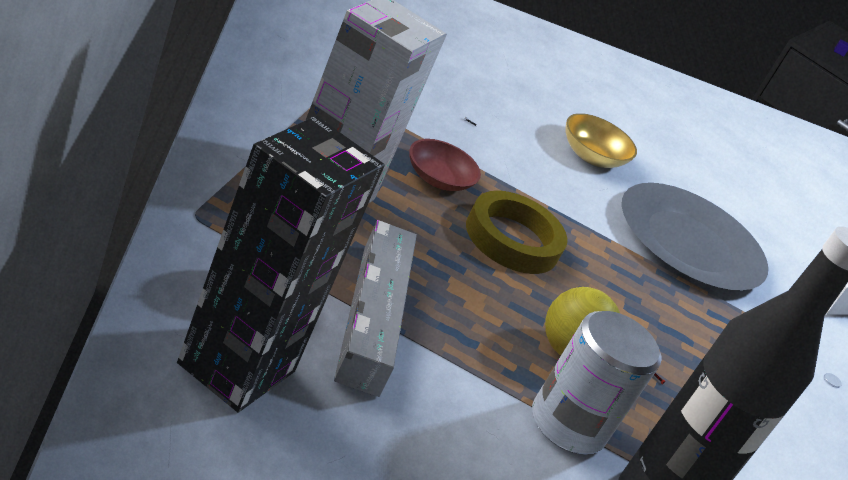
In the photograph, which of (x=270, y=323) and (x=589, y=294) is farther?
(x=589, y=294)

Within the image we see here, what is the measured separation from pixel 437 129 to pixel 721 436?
57.7 centimetres

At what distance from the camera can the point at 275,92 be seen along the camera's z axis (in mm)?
1302

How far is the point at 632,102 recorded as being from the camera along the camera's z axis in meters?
1.631

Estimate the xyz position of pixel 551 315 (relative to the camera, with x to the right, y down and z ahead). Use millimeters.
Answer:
(119, 71, 1097)

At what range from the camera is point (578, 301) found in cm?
108.5

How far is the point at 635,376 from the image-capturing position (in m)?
0.964

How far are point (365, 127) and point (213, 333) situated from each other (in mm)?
287

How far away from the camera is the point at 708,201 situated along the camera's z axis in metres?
1.450

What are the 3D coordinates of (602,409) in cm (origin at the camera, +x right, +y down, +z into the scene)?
(15.0, 14.2, 98.5)

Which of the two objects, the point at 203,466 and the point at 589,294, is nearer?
the point at 203,466

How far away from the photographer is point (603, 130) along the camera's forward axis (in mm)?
1487

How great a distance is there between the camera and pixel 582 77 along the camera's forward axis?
163.4 cm

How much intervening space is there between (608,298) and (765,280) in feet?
1.206

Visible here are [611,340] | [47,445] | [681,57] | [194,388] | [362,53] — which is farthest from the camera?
[681,57]

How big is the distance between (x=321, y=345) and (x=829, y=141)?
3.534 ft

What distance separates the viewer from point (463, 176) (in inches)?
51.04

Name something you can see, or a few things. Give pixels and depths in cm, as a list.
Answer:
- can (596, 382): 97.2 cm
